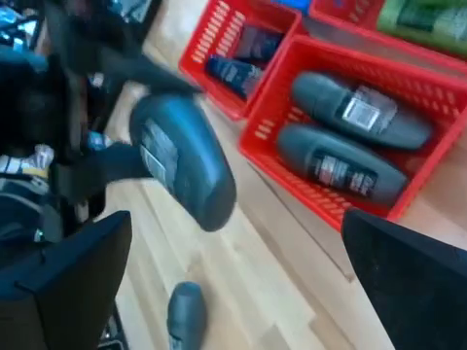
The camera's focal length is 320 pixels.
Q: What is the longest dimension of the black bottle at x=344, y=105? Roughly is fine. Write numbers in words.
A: Eleven centimetres.
